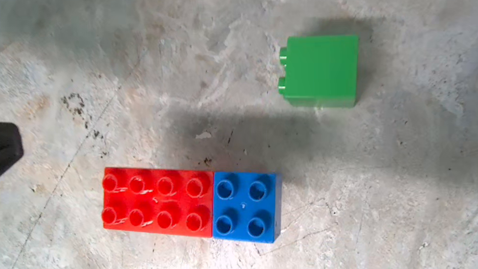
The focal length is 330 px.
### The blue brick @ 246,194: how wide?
~3.3 cm

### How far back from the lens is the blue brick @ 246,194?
~16.2 cm

